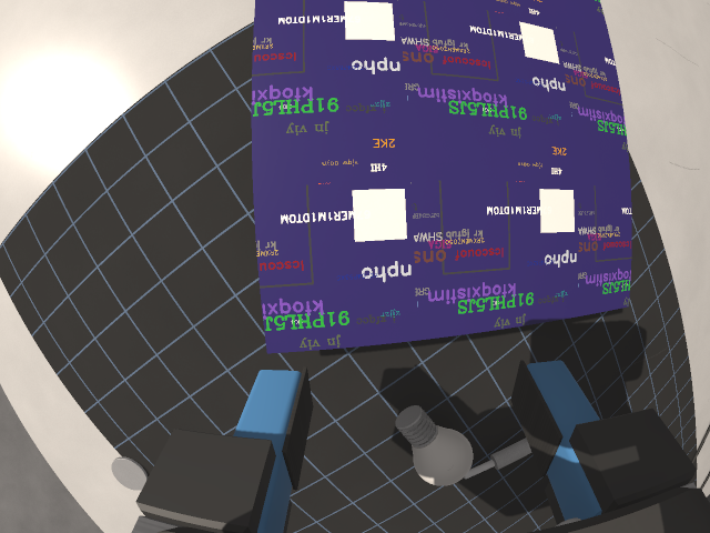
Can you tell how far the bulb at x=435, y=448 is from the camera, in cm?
The range from the camera to the bulb at x=435, y=448 is 14.1 cm.
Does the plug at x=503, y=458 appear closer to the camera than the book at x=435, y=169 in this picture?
No
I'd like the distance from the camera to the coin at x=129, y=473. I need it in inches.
The camera is separated from the coin at x=129, y=473 by 5.8 in.
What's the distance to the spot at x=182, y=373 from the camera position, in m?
The z-distance from the camera to the spot at x=182, y=373 is 0.147 m.
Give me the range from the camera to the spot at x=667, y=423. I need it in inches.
The camera sees the spot at x=667, y=423 at a depth of 7.6 in.
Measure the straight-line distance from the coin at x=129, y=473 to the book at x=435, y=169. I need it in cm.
The book at x=435, y=169 lies at a distance from the coin at x=129, y=473 of about 20.6 cm.
